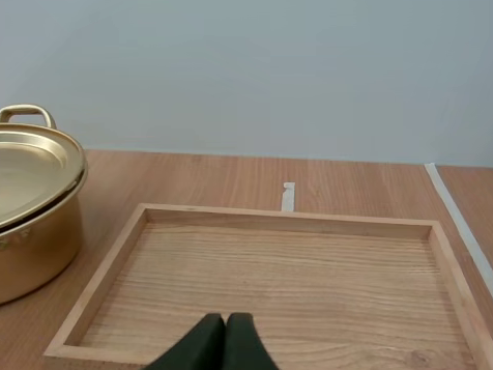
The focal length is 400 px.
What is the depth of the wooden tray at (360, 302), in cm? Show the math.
Real size ≈ 25.9 cm
Opposite edges: (85, 290), (482, 320)
Size in the image = √((482 − 85)² + (320 − 290)²) = 398 px
Depth = focal length × real size / size in the image = 400 × 25.9 / 398 = 26.0 cm
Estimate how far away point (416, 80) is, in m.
0.418
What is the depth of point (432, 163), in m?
0.473
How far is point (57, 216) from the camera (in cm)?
28.1
